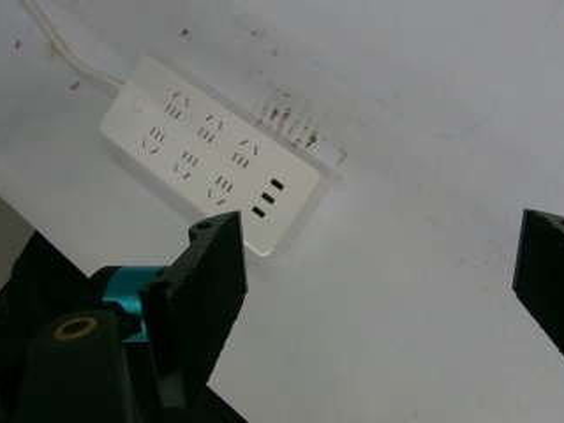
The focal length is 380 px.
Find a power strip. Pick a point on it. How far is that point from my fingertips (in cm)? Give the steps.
Where the fingertips would meet: at (370, 233), depth ≈ 11.2 cm
Power strip: at (198, 145), depth ≈ 33.8 cm
Ahead = object depth - fingertip depth = 33.8 - 11.2 = 22.6 cm
Right of the fingertips ≈ -13.4 cm
Down from the fingertips ≈ -6.4 cm
Distance = sqrt(ahead^2 + right^2 + down^2) = sqrt(22.6^2 + (-13.4)^2 + (-6.4)^2) = 27.0 cm
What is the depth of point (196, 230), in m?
0.09
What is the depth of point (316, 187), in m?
0.32
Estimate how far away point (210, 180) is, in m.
0.33
